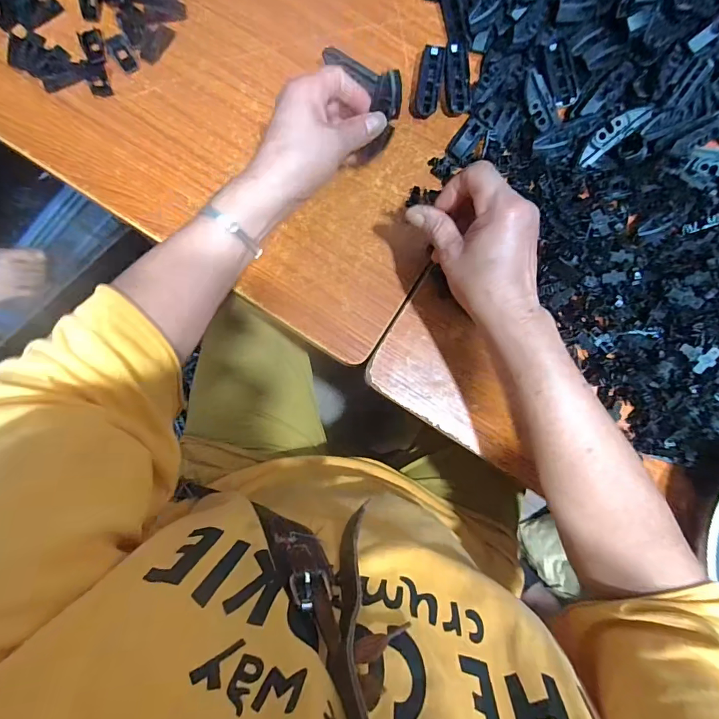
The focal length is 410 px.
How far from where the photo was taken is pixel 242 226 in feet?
1.015

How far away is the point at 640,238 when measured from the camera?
1.329 ft

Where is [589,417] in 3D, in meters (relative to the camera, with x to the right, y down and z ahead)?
(0.161, 0.041, 0.285)

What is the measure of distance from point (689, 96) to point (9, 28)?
67.3cm

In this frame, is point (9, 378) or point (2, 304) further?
point (2, 304)

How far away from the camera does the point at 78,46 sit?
0.405m

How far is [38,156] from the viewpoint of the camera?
1.301 ft

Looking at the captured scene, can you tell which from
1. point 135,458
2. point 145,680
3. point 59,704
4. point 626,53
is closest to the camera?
point 59,704

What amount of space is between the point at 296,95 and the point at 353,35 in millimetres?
183

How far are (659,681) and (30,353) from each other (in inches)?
16.26

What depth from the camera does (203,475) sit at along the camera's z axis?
432 millimetres

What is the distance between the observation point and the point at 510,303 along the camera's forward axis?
0.289 meters

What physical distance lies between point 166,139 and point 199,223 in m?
0.174

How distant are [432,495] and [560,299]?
25.1 cm

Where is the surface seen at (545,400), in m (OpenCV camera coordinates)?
(0.132, 0.029, 0.289)

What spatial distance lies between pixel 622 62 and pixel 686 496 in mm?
424

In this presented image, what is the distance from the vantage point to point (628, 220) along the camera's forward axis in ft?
1.337

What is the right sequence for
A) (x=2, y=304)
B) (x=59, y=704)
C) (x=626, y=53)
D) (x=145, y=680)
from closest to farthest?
(x=59, y=704) → (x=145, y=680) → (x=626, y=53) → (x=2, y=304)

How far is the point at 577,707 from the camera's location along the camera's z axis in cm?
20.7

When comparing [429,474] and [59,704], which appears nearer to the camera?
[59,704]

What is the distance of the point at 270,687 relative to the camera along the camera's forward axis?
0.575 ft

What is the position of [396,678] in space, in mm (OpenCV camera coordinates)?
(18, 160, 205)
